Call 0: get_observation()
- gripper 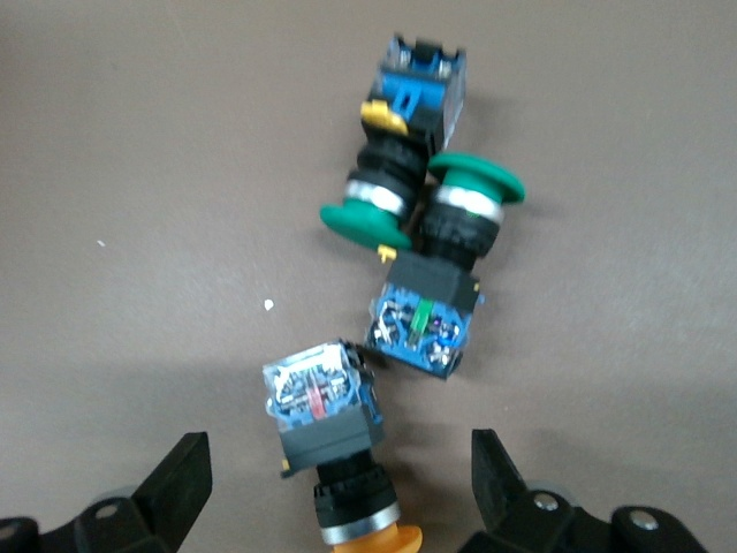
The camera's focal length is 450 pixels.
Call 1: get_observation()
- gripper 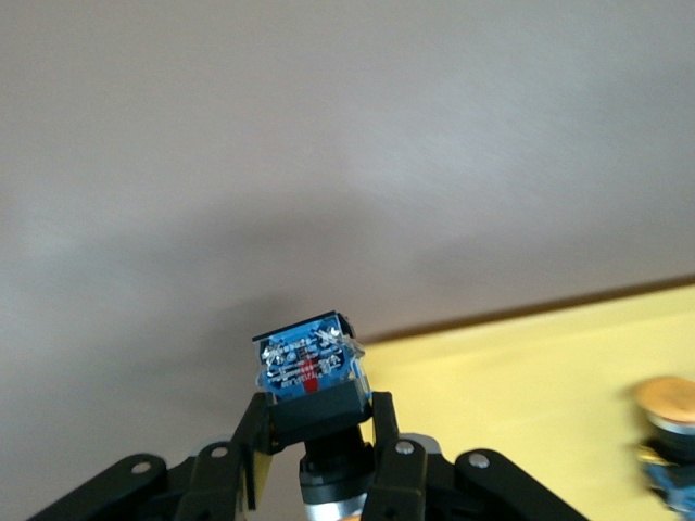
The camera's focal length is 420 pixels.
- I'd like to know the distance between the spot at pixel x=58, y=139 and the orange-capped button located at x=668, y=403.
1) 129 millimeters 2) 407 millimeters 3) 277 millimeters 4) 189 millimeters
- 2
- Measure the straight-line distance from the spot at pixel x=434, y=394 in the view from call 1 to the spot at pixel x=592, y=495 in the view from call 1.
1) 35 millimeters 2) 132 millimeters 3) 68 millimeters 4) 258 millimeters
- 2
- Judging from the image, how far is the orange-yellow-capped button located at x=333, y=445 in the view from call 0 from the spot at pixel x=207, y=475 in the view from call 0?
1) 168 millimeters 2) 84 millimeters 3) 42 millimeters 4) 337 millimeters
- 3
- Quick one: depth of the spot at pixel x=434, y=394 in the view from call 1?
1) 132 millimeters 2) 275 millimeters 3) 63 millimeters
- 2
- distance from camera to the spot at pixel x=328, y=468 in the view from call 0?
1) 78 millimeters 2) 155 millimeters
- 2
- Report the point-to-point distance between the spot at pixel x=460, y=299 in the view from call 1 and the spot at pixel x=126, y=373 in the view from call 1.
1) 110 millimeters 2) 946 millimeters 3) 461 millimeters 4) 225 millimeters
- 4
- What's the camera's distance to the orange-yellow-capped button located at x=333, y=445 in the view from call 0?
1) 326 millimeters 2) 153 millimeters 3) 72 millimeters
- 2
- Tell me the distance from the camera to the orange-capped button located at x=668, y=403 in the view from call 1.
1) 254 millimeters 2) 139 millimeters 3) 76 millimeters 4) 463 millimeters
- 1
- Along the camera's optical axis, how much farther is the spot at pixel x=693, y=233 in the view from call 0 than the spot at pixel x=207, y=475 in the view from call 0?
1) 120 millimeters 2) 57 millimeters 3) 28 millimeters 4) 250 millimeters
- 3
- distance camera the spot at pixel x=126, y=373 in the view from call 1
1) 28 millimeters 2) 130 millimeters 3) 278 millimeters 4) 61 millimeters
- 3
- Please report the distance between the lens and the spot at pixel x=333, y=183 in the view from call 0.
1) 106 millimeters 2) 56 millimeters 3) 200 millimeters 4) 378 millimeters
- 3
